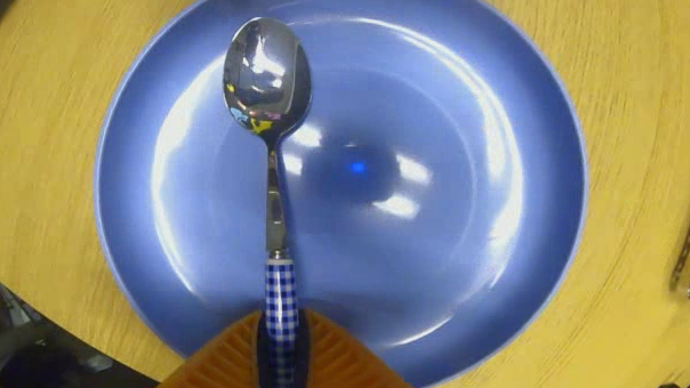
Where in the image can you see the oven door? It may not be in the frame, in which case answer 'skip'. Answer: skip
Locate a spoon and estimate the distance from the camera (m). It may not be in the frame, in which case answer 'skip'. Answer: [269, 86], 0.14 m
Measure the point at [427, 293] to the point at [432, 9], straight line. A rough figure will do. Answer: roughly 0.15 m
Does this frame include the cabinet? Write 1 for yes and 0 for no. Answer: 0
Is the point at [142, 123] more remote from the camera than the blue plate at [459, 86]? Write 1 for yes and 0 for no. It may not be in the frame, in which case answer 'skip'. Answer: 0
